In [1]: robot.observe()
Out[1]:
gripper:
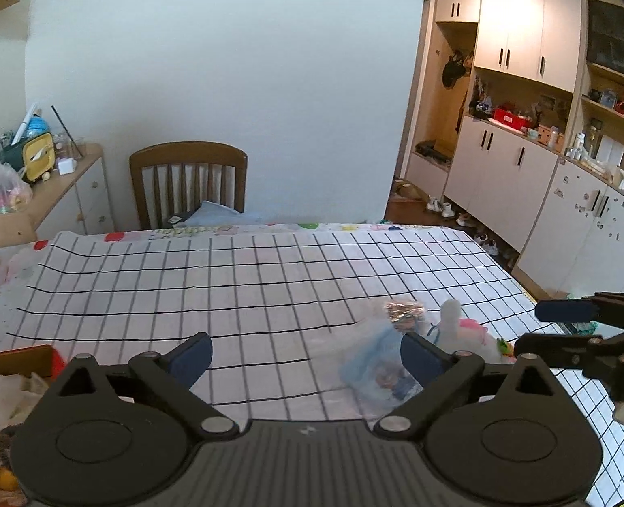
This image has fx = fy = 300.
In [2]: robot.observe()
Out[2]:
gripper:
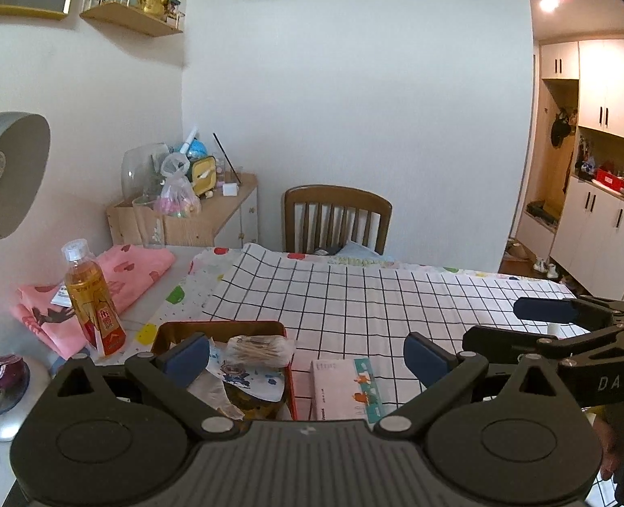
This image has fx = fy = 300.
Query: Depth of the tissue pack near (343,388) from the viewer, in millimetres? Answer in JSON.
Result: {"answer_mm": 364}
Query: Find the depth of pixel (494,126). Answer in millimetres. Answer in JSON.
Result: {"answer_mm": 1138}
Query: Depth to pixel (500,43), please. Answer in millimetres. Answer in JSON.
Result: {"answer_mm": 950}
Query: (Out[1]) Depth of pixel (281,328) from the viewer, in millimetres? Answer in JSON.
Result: {"answer_mm": 381}
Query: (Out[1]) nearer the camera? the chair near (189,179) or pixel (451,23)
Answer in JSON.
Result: {"answer": "chair near (189,179)"}
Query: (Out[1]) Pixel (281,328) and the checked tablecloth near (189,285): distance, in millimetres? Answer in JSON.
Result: {"answer_mm": 156}
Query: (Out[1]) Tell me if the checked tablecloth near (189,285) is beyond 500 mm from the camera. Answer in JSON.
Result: {"answer": false}
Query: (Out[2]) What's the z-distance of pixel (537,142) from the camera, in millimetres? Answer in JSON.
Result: {"answer_mm": 2373}
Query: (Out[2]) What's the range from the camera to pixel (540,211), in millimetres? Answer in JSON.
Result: {"answer_mm": 2388}
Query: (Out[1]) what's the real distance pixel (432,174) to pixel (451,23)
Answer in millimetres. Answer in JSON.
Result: {"answer_mm": 1600}
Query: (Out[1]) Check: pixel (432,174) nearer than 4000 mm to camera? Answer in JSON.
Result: {"answer": true}
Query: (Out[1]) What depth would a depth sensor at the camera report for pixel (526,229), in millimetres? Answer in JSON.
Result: {"answer_mm": 1821}
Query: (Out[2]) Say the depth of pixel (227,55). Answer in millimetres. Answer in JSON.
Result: {"answer_mm": 1068}
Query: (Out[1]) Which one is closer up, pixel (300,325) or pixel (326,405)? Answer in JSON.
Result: {"answer": "pixel (326,405)"}
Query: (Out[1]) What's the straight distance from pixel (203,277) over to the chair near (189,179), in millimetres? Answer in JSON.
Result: {"answer_mm": 777}
